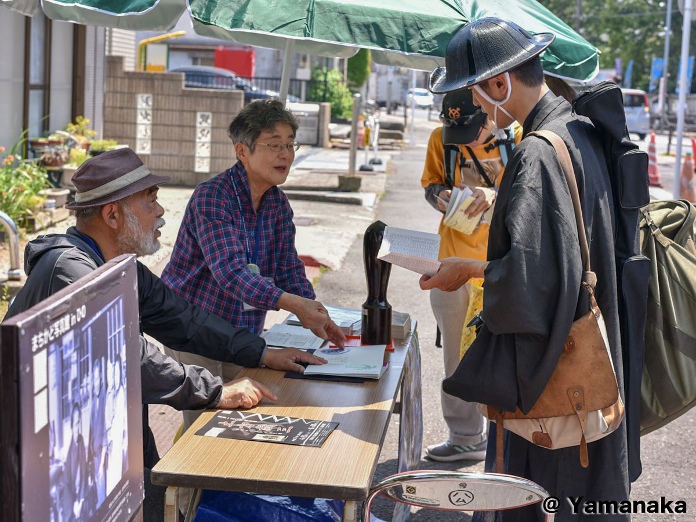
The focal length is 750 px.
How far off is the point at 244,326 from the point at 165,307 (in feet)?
1.78

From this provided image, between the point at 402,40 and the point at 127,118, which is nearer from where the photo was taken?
the point at 402,40

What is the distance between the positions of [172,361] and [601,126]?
64.3 inches

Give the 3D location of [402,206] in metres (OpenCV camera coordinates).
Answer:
(1.00, -1.00, 13.66)

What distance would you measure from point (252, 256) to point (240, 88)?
21.8 metres

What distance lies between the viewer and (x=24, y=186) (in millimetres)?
7879

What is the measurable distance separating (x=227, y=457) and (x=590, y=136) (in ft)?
5.13

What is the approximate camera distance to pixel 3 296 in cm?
591

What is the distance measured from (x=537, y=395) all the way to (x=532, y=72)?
3.44 feet

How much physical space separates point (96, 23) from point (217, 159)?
8975 mm

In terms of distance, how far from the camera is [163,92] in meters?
12.5

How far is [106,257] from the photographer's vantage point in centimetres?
255

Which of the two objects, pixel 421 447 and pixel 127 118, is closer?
pixel 421 447

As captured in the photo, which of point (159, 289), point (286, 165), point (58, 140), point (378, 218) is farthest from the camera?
point (378, 218)

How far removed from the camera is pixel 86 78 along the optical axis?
1168 cm

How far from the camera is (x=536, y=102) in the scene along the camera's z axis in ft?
8.24

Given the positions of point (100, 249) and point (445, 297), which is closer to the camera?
point (100, 249)

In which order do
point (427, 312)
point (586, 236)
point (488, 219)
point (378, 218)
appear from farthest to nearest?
point (378, 218) → point (427, 312) → point (488, 219) → point (586, 236)

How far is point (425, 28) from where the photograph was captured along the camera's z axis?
286cm

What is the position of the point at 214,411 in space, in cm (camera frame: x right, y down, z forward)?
(-45, 51, 252)

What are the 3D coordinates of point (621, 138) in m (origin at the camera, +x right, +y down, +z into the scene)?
(0.91, -0.41, 2.50)

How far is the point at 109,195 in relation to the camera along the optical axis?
2496mm

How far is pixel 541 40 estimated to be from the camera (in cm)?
247
